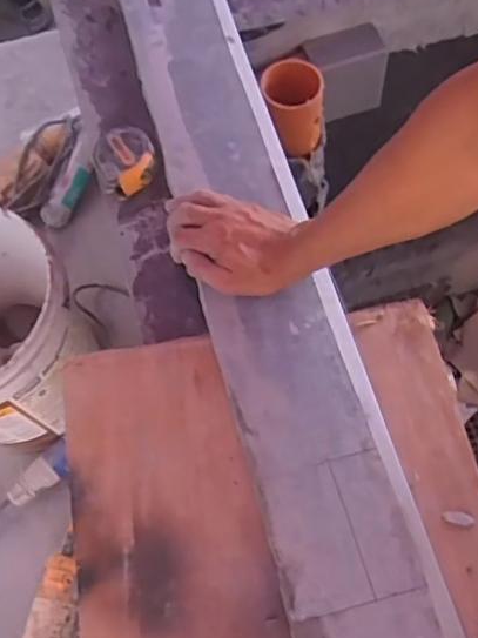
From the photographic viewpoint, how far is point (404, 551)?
1.814 ft

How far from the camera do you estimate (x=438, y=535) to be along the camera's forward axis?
0.58 metres

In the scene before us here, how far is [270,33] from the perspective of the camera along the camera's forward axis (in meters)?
0.96

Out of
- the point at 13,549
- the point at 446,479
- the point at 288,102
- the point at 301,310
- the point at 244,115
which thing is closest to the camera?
the point at 446,479

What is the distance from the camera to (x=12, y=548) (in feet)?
3.50

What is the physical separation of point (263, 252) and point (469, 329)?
149.0 cm

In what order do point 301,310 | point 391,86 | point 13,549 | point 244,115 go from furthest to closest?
point 391,86
point 13,549
point 244,115
point 301,310

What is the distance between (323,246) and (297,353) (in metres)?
0.12

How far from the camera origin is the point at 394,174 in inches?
19.49

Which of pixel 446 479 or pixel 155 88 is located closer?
pixel 446 479

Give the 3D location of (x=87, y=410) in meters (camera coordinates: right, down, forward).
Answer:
(-0.151, 0.092, 0.652)

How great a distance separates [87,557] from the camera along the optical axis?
0.59m

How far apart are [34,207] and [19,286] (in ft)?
0.74

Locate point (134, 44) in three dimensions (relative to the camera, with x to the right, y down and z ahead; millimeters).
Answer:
(-132, -348, 871)

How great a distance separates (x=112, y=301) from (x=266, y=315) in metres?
0.62

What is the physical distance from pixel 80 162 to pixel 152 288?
2.174ft

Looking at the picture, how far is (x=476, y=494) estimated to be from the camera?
59.7cm

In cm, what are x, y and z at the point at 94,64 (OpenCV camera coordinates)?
(-18.9, -33.3, 89.8)

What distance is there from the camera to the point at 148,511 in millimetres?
611

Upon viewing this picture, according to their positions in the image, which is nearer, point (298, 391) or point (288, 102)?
point (298, 391)

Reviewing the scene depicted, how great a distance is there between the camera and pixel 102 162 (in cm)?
77.7

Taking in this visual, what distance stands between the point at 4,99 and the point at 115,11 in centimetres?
70.3

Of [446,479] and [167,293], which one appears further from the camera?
[167,293]
